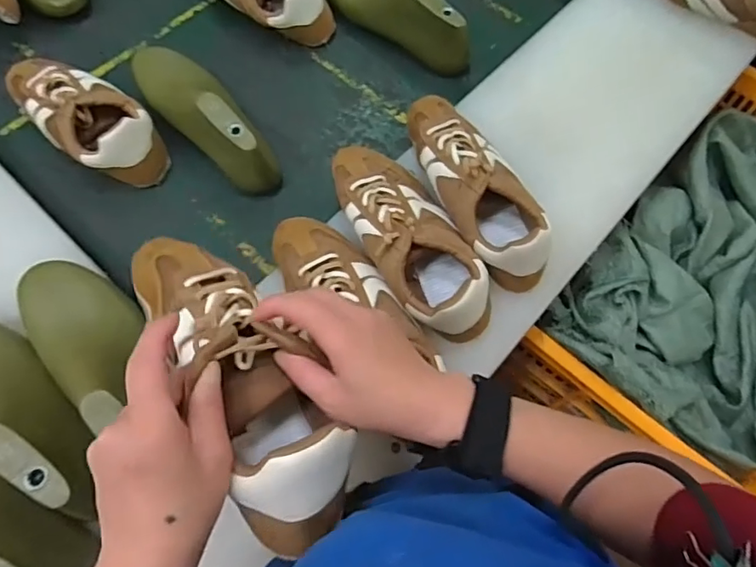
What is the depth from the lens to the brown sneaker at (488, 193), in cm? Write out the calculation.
Edge pixels: (414, 101), (539, 281)
Actual span across the line of sight ≈ 24.0 cm
Span in the image = sqrt((539 - 414)^2 + (281 - 101)^2) = 219 px
Focal length ≈ 540 px
Distance from the camera = focal length * actual span / span in the image = 540 * 24.0 / 219 = 59.2 cm
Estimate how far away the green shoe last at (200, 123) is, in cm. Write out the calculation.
Edge pixels: (138, 49), (281, 184)
Actual span across the line of sight ≈ 24.1 cm
Span in the image = sqrt((281 - 138)^2 + (184 - 49)^2) = 197 px
Distance from the camera = focal length * actual span / span in the image = 540 * 24.1 / 197 = 66.1 cm
